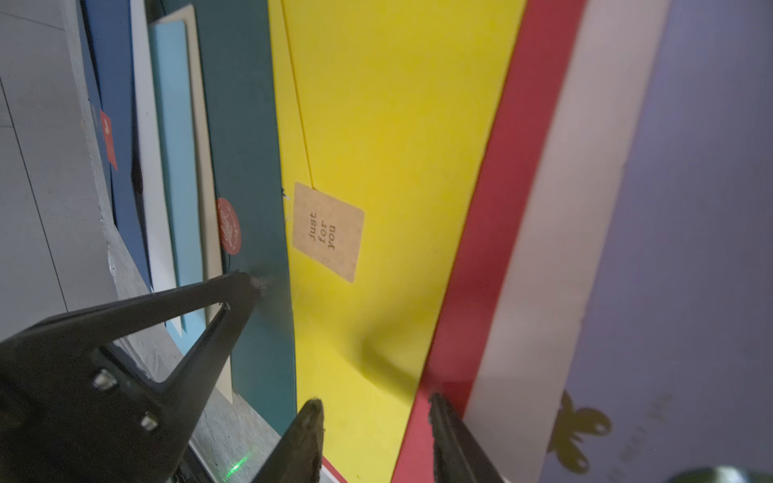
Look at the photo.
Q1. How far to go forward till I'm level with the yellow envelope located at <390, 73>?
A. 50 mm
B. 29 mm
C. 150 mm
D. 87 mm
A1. B

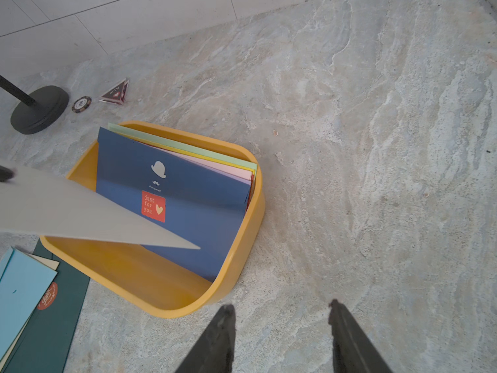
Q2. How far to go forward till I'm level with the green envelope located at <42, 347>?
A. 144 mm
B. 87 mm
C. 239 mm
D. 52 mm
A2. B

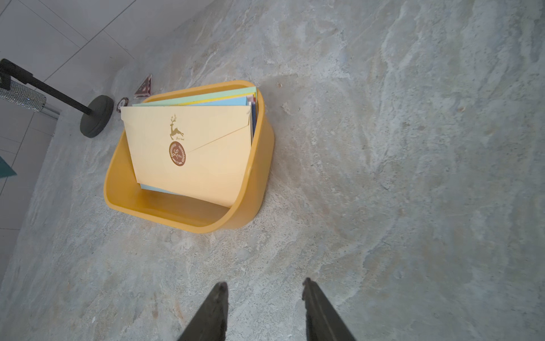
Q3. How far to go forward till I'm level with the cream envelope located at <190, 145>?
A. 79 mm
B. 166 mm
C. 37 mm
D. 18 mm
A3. B

